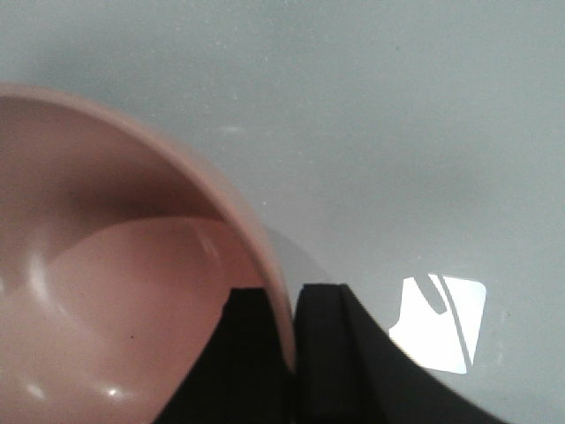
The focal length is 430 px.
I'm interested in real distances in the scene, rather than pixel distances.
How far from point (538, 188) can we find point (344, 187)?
73mm

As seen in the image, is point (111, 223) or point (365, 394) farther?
point (111, 223)

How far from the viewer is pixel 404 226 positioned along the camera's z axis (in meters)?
0.177

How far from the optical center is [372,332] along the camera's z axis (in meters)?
0.092

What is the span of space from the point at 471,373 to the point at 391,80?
12.3 centimetres

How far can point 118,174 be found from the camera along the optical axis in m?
0.144

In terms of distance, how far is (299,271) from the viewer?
0.183 m

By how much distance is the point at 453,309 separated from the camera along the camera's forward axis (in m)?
0.177

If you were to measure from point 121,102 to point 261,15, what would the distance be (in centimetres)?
7.0

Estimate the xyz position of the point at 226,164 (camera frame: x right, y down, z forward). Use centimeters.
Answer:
(-2.2, -1.5, 18.2)

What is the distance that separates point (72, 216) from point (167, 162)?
0.134 feet

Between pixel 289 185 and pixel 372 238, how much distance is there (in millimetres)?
41

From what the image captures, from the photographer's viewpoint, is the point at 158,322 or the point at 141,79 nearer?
the point at 158,322

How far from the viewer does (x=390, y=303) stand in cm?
18.1

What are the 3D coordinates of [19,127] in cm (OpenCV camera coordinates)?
(-7.2, -2.0, 12.1)

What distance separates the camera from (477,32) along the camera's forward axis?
16.6 centimetres

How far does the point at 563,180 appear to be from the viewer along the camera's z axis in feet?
0.544

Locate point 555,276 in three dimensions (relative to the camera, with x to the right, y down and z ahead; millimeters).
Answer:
(107, 29, 170)

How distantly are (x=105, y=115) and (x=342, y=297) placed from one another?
13.0cm

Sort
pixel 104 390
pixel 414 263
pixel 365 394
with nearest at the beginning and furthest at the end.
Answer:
pixel 365 394 < pixel 104 390 < pixel 414 263

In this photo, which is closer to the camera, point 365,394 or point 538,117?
point 365,394

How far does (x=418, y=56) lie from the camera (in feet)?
0.557

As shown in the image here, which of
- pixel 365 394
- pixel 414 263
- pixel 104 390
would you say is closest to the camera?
pixel 365 394
